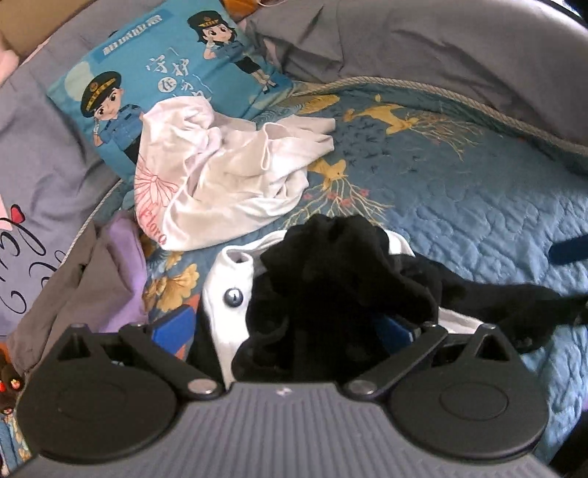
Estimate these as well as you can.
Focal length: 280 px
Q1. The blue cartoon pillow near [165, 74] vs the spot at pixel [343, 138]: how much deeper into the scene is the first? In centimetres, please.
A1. The range offset of the blue cartoon pillow near [165, 74] beyond the spot at pixel [343, 138] is 6.7 cm.

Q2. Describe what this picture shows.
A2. A dark gripper is in front of a black and white garment on a blue floral quilted cover, with a pale pink and white cloth, a cartoon pillow and other fabrics nearby.

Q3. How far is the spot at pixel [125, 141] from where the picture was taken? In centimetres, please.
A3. Seen from the camera, the spot at pixel [125, 141] lies at a depth of 40.8 cm.

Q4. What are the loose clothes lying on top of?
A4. a blue quilted cover with yellow flowers

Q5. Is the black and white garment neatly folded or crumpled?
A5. It is crumpled.

